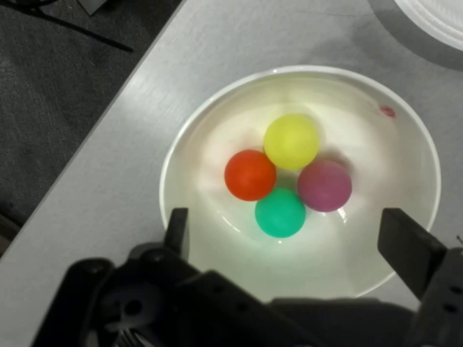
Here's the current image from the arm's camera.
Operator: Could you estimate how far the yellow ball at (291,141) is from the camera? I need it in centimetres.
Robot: 24.4 centimetres, roughly.
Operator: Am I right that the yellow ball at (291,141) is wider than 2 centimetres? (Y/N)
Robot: Y
